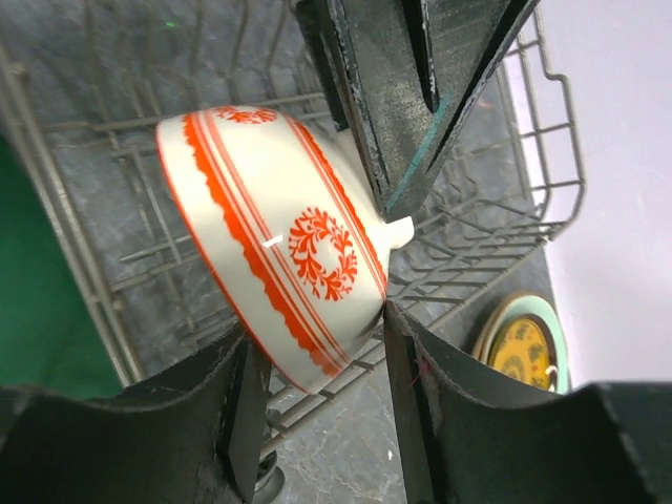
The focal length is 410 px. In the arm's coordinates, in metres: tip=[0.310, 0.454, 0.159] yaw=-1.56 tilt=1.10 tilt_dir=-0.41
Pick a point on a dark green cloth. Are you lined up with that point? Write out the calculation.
Dark green cloth: pixel (53, 347)
Going straight down, the gripper lands at: (328, 310)
Offset right in the picture ≈ -0.074 m
Offset up in the picture ≈ -0.019 m
Picture right, in the arm's axes = (cos(yaw), sin(yaw)) = (cos(-1.56), sin(-1.56)) = (0.011, -1.000)
Picture up, in the arm's axes = (-sin(yaw), cos(yaw)) = (1.000, 0.011)
Move = offset right × picture right + offset up × picture up = -0.074 × (0.011, -1.000) + (-0.019) × (1.000, 0.011) = (-0.020, 0.074) m
Goal = tip + move = (0.310, 0.454) + (-0.020, 0.074) = (0.290, 0.528) m
Distance to move = √((-0.020)² + 0.074²) = 0.077 m
Lined up (within 0.02 m)? 0.077 ≥ 0.02, so no
